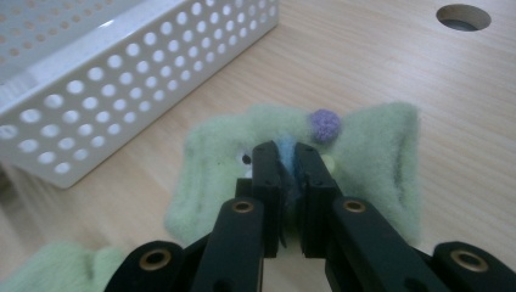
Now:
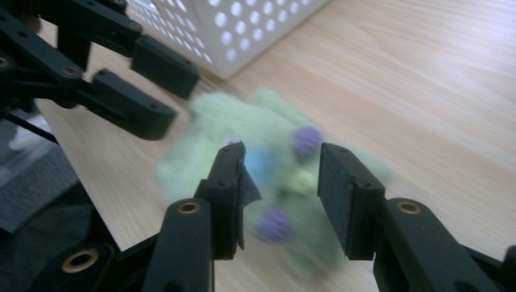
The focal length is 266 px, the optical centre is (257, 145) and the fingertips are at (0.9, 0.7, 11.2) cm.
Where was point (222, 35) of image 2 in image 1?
[39, 158]
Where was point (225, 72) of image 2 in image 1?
[61, 183]
